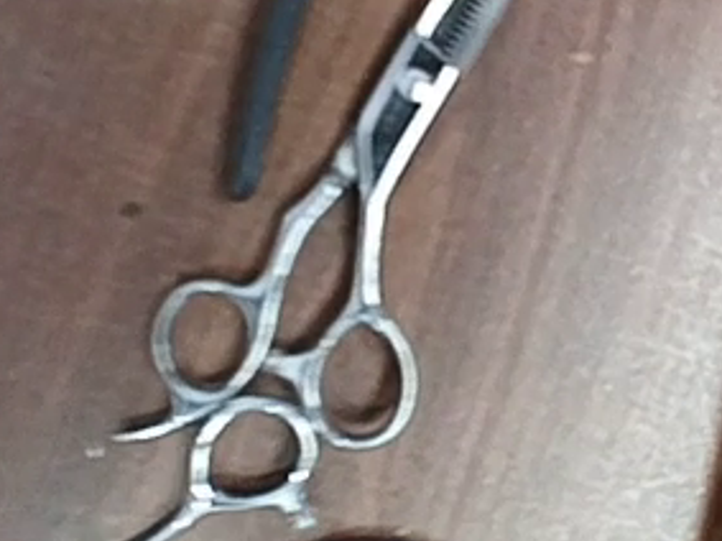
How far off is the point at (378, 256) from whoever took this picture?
7.2 inches
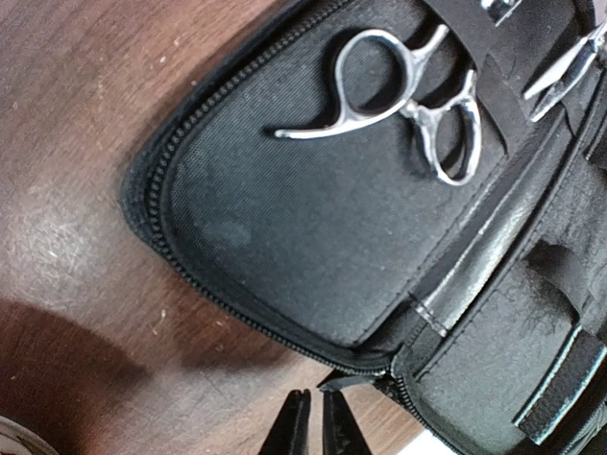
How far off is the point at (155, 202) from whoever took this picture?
2.9 inches
